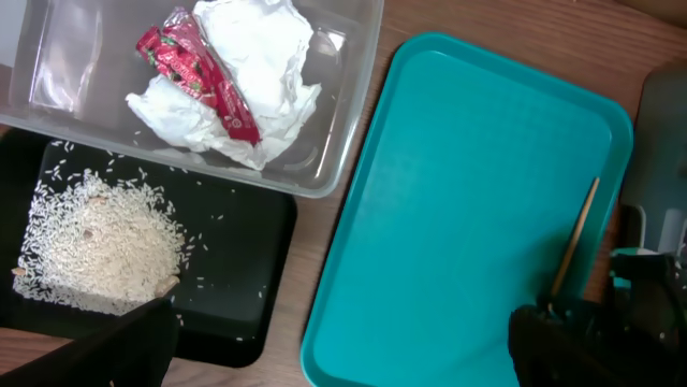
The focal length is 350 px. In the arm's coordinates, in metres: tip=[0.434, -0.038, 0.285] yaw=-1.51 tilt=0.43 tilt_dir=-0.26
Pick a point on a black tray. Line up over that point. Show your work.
Black tray: pixel (252, 247)
Spot straight below the gripper: (305, 212)
Error right in the image ≈ -0.056 m
Error up in the image ≈ -0.039 m
Image right, in the arm's axes = (cos(yaw), sin(yaw)) = (cos(-1.51), sin(-1.51)) = (0.061, -0.998)
Image up, in the arm's axes = (-sin(yaw), cos(yaw)) = (0.998, 0.061)
Move = error right × image right + error up × image up = -0.056 × (0.061, -0.998) + (-0.039) × (0.998, 0.061) = (-0.042, 0.054) m
New position = tip + move = (0.434, -0.038) + (-0.042, 0.054) = (0.392, 0.016) m
Length of the move = √((-0.042)² + 0.054²) = 0.068 m
Already lined up (within 0.02 m)? 0.068 ≥ 0.02, so no
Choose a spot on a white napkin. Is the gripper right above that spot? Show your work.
White napkin: pixel (258, 54)
Spot straight below the gripper: (305, 212)
Error right in the image ≈ -0.048 m
Error up in the image ≈ 0.154 m
Image right, in the arm's axes = (cos(yaw), sin(yaw)) = (cos(-1.51), sin(-1.51)) = (0.061, -0.998)
Image up, in the arm's axes = (-sin(yaw), cos(yaw)) = (0.998, 0.061)
Move = error right × image right + error up × image up = -0.048 × (0.061, -0.998) + 0.154 × (0.998, 0.061) = (0.151, 0.057) m
New position = tip + move = (0.434, -0.038) + (0.151, 0.057) = (0.585, 0.019) m
Length of the move = √(0.151² + 0.057²) = 0.161 m
Lined up (within 0.02 m)? 0.161 ≥ 0.02, so no
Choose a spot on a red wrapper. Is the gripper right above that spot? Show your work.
Red wrapper: pixel (199, 70)
Spot straight below the gripper: (305, 212)
Error right in the image ≈ -0.102 m
Error up in the image ≈ 0.137 m
Image right, in the arm's axes = (cos(yaw), sin(yaw)) = (cos(-1.51), sin(-1.51)) = (0.061, -0.998)
Image up, in the arm's axes = (-sin(yaw), cos(yaw)) = (0.998, 0.061)
Move = error right × image right + error up × image up = -0.102 × (0.061, -0.998) + 0.137 × (0.998, 0.061) = (0.131, 0.110) m
New position = tip + move = (0.434, -0.038) + (0.131, 0.110) = (0.565, 0.072) m
Length of the move = √(0.131² + 0.110²) = 0.171 m
Lined up (within 0.02 m)? 0.171 ≥ 0.02, so no
